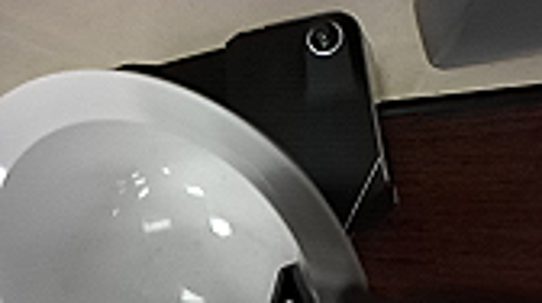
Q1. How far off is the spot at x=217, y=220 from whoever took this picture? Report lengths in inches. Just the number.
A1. 6.6

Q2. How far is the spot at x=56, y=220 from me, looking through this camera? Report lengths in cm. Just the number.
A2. 16.2

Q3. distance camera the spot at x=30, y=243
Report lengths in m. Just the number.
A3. 0.155

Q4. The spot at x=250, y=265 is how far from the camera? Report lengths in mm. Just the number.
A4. 154

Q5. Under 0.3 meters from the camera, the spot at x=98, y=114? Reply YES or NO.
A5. YES

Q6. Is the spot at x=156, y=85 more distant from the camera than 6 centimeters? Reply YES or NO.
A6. YES

